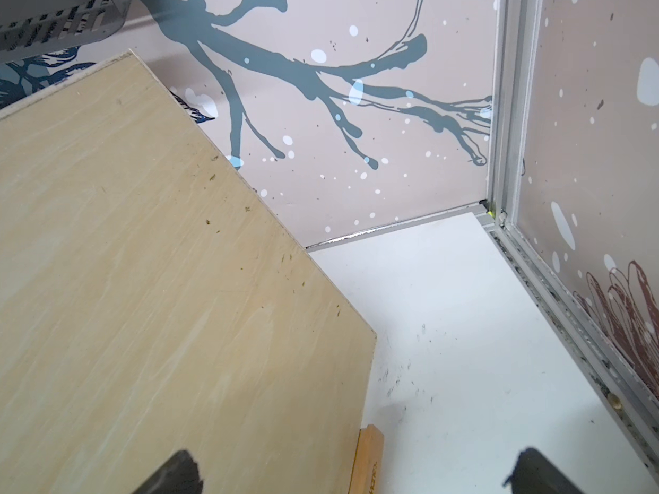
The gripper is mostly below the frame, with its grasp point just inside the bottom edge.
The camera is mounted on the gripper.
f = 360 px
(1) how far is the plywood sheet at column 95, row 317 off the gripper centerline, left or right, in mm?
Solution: Close to 125 mm to the left.
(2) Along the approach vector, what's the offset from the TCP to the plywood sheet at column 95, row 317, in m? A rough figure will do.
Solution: Looks like 0.08 m.
